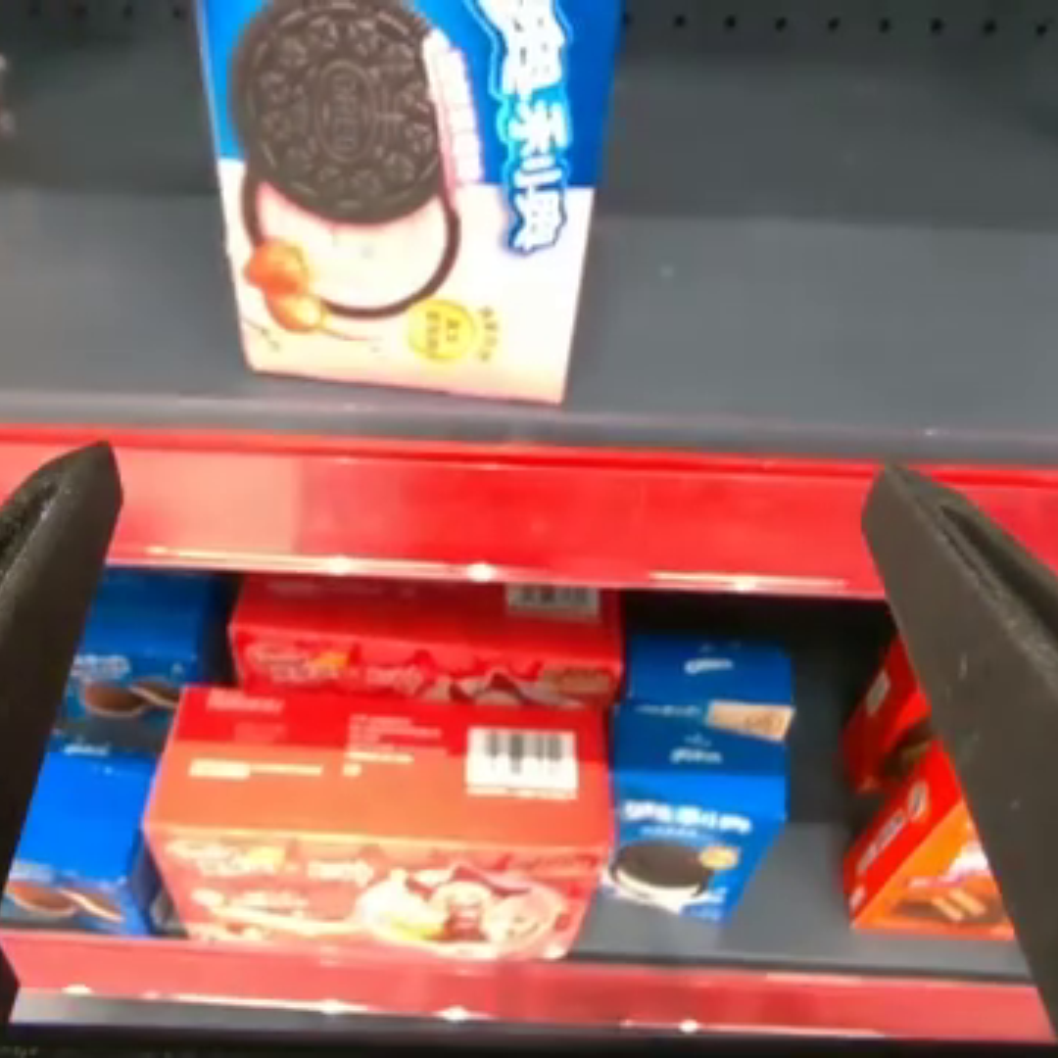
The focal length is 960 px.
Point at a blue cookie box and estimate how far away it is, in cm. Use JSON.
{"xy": [697, 777], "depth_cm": 53.4}
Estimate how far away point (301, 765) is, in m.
0.508
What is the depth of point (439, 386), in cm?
28.5
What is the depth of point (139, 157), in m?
0.392
